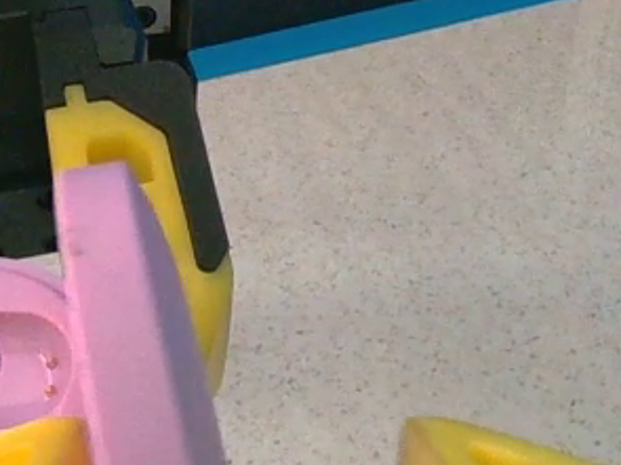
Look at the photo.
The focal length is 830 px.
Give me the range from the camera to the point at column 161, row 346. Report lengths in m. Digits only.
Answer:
0.082
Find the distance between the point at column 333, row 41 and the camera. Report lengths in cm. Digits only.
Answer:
79.7
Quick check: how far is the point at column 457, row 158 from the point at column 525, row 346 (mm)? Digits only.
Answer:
180
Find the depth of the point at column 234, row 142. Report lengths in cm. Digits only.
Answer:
67.0
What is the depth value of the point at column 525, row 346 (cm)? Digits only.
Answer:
50.8
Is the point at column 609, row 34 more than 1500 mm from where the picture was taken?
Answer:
no
